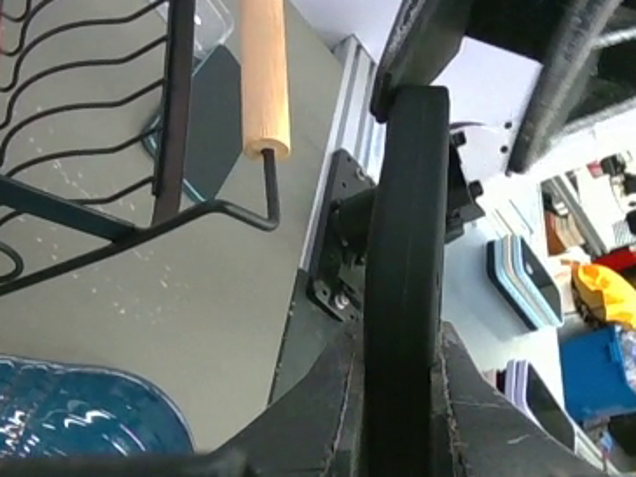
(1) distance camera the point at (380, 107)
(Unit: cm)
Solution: 15.1 centimetres.
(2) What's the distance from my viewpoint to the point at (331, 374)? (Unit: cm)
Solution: 10.8 centimetres.
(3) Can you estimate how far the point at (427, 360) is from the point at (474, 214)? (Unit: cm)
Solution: 48.8 centimetres.
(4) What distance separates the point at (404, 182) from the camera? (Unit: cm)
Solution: 11.3 centimetres.
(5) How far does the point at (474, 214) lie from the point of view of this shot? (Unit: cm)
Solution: 57.7 centimetres.
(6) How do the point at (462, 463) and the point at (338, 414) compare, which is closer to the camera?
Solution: The point at (462, 463).
